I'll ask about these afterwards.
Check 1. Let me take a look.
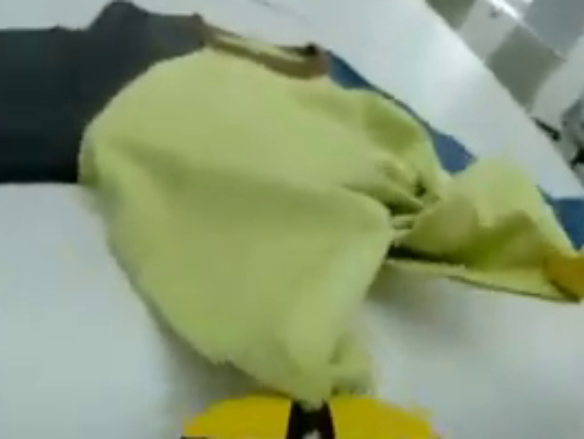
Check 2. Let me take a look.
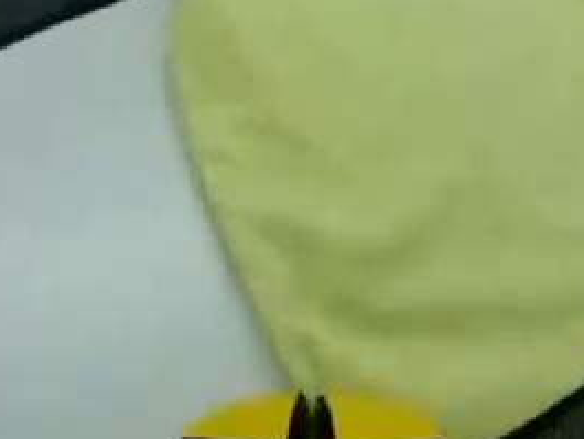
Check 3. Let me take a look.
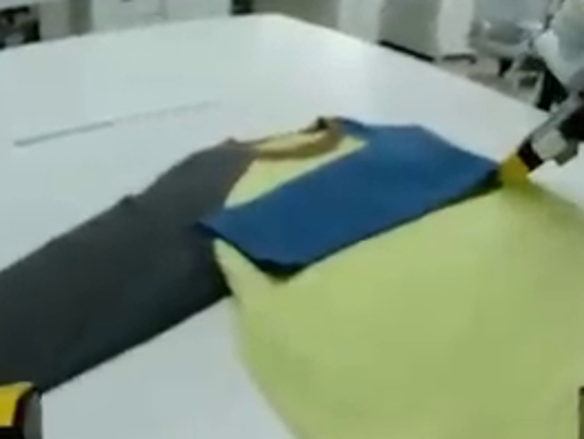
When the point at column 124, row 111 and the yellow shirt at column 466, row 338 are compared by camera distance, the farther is the point at column 124, row 111.
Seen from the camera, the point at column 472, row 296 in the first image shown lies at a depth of 11.6 in.
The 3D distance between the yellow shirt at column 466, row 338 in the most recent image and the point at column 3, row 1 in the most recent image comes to 104.0 in.
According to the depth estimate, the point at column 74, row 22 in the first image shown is 11.7 in from the camera.
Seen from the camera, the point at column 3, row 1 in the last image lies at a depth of 76.4 in.
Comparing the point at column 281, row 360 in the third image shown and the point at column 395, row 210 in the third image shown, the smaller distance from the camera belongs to the point at column 281, row 360 in the third image shown.
